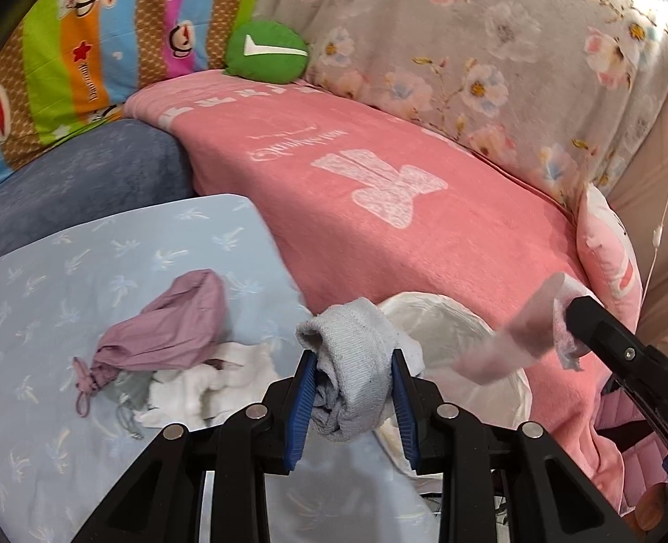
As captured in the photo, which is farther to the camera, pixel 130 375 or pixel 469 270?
pixel 469 270

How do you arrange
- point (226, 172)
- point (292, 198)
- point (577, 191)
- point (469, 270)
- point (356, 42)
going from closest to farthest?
point (469, 270), point (292, 198), point (226, 172), point (577, 191), point (356, 42)

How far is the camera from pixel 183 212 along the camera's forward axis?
0.407 metres

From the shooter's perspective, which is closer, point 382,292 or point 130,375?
point 130,375

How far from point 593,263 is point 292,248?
2.193 feet

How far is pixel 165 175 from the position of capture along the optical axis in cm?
62.1

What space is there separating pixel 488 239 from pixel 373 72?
0.786 m

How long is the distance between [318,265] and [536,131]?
2.587 ft

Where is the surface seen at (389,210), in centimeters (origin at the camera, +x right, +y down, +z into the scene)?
(8.9, -10.0, 44.9)

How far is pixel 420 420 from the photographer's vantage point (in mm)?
72

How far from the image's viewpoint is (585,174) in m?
0.590

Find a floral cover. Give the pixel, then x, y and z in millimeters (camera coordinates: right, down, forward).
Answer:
[487, 75], at (456, -617, 628)

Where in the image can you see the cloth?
(510, 348)

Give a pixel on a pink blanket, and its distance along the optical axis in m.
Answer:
(418, 214), 0.469 m

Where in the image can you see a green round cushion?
(267, 52)

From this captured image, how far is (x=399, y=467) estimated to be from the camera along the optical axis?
0.218 meters

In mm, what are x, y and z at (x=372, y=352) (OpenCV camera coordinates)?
(17, 36, 121)

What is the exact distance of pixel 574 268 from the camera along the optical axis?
0.505 m

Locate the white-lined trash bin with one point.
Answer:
(445,325)

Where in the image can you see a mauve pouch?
(172, 330)

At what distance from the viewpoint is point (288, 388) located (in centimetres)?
9.0

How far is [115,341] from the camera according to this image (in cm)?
20.5

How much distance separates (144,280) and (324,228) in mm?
279
